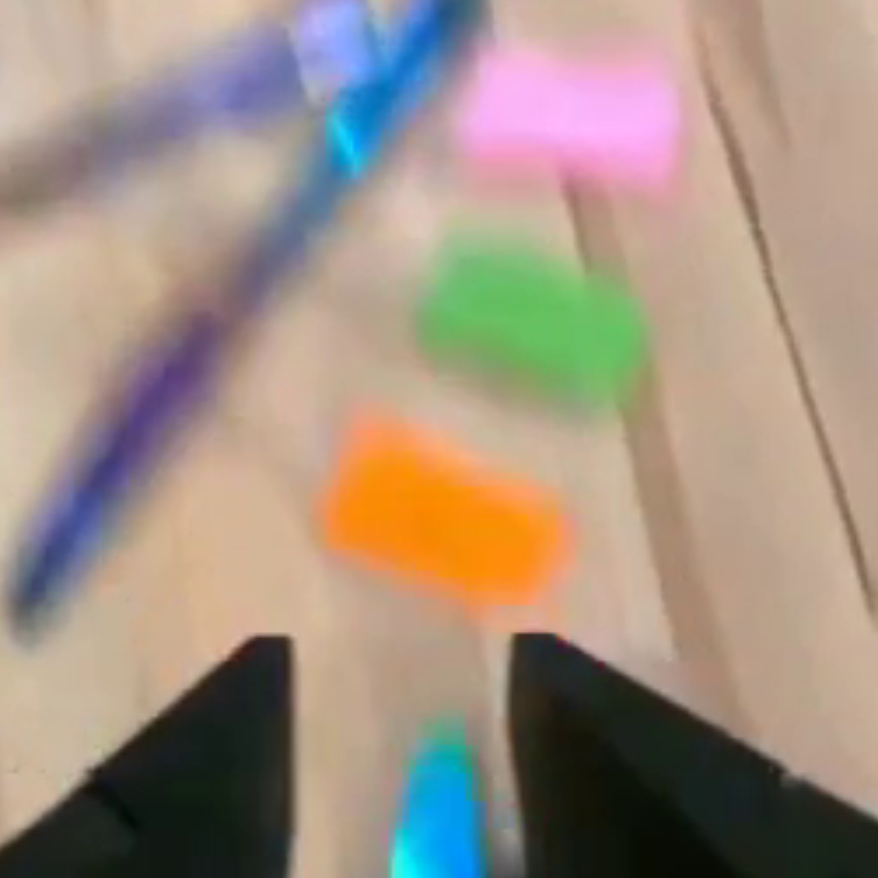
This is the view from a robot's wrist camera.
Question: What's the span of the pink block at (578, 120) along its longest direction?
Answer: 6.0 centimeters.

